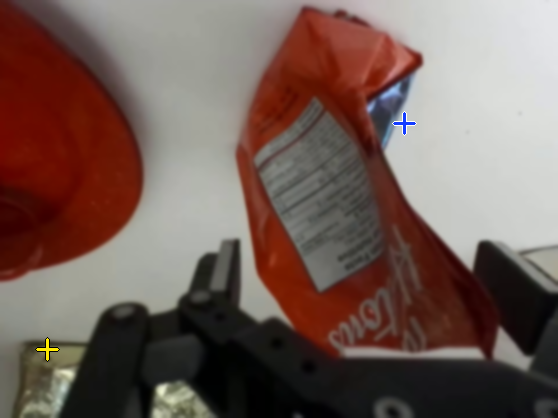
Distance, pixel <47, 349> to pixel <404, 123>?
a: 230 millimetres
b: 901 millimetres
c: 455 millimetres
c
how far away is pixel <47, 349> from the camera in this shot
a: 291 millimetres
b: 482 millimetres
b
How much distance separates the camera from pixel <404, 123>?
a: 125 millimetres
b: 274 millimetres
b
